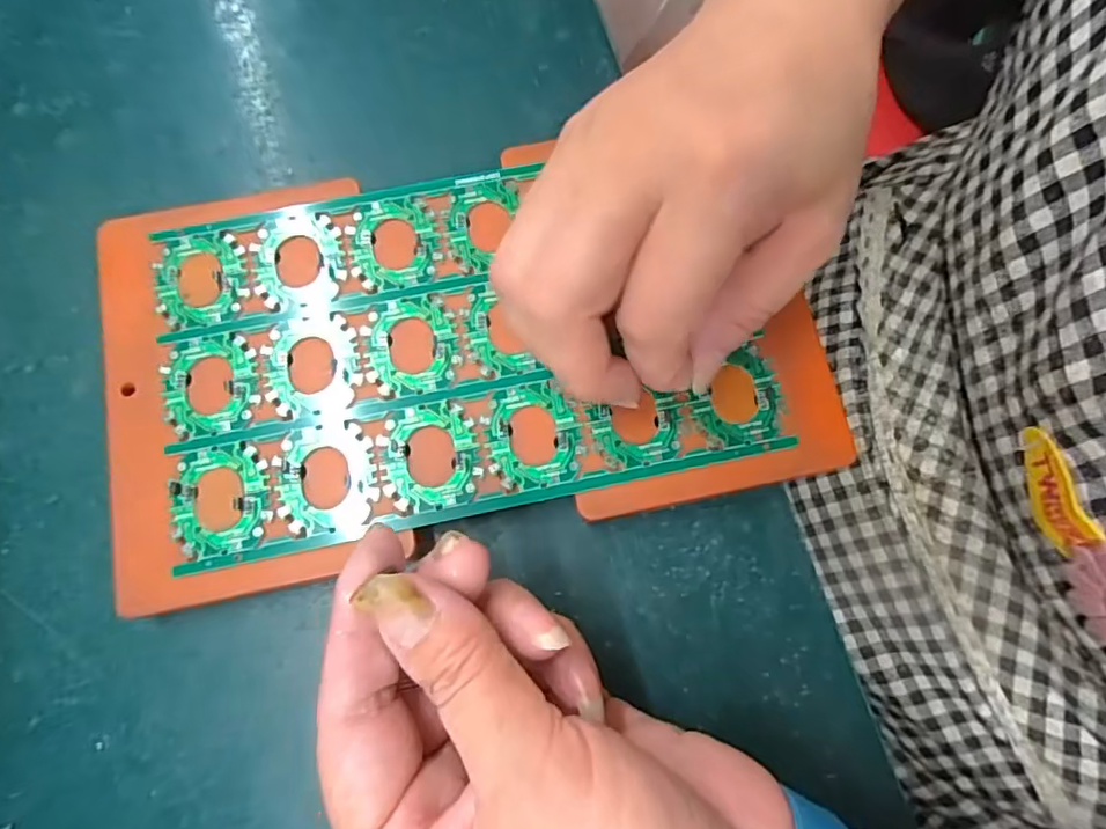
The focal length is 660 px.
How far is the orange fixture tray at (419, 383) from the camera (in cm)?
23.2
